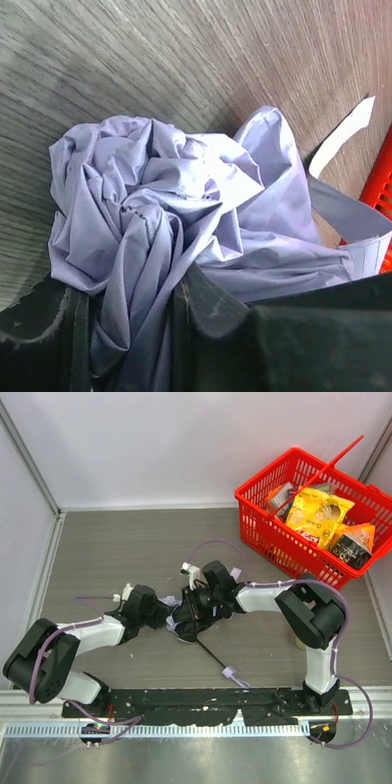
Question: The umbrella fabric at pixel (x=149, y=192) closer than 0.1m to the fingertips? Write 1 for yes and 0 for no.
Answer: 1

